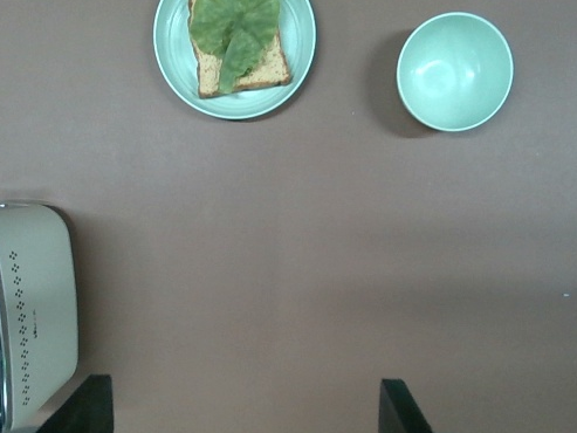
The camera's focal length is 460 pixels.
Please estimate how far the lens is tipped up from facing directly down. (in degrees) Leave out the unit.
5

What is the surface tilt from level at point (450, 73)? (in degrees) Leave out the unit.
6

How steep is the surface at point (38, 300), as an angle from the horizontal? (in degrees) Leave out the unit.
90

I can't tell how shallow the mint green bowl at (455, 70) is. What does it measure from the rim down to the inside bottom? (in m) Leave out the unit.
0.043

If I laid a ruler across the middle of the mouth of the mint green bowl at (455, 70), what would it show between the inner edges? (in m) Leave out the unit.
0.123

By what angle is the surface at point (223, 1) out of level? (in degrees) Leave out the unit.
4

